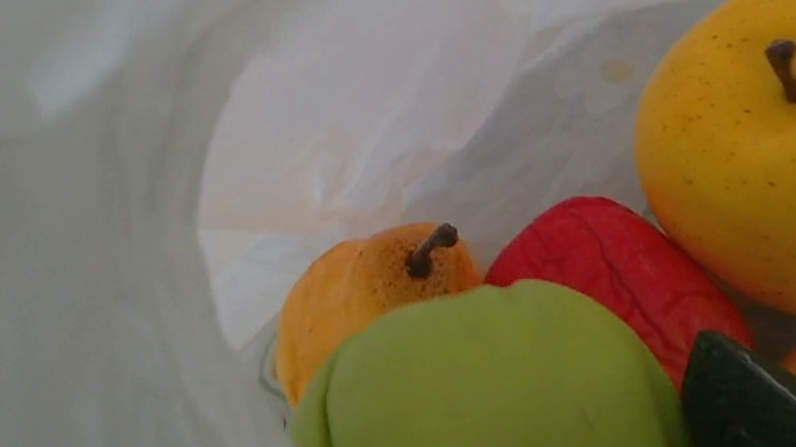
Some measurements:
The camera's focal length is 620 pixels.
[request] Which way is the green fruit seen at [498, 409] from the gripper, left or right?
[reply] right
[request] Which direction along the image's vertical axis must the gripper shift to point at the large yellow fruit seen at [776, 148]?
[reply] up
[request] The red fruit seen at [612, 254] sideways from the fingers: how far?
[reply] right: 49 millimeters
[request] Find the left/right offset of the large yellow fruit seen at [776, 148] relative to the tips of the gripper.
[reply] right: 72 millimeters
[request] can u tell if the small orange fruit seen at [355, 290] is left or right of gripper
[reply] left
